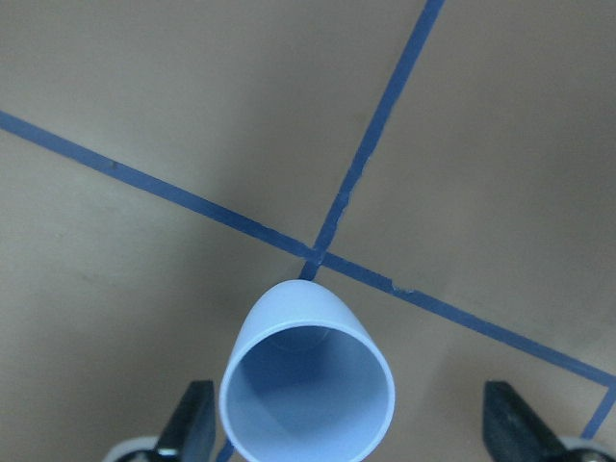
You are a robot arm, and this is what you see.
Is the cup at x=308, y=386 beyond where the jaws end up after a 5 centimetres advance along their pointing direction?
=> Yes
Should you shift left or right to be lined up with the cup at x=308, y=386?
=> Left
